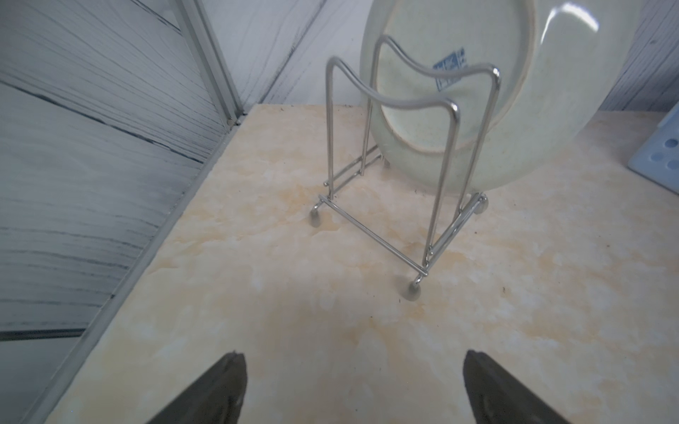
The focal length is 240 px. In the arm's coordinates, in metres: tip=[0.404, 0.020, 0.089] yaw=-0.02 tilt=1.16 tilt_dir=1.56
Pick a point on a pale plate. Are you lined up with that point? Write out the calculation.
Pale plate: at (515, 110)
Where the gripper would land if lowered straight down: (350, 388)
Error right in the picture ~ 0.098 m
Error up in the picture ~ 0.115 m
Picture right, in the arm's axes = (cos(yaw), sin(yaw)) = (cos(-0.02), sin(-0.02)) = (1.000, -0.020)
Picture up, in the arm's axes = (-sin(yaw), cos(yaw)) = (0.020, 1.000)
Move = error right * picture right + error up * picture up = 0.098 * (1.000, -0.020) + 0.115 * (0.020, 1.000) = (0.100, 0.113) m
New position = tip + move = (0.404, 0.020) + (0.100, 0.113) = (0.504, 0.133) m
Distance to move = sqrt(0.100**2 + 0.113**2) = 0.151 m
Lined up (within 0.02 m)? 0.151 >= 0.02, so no
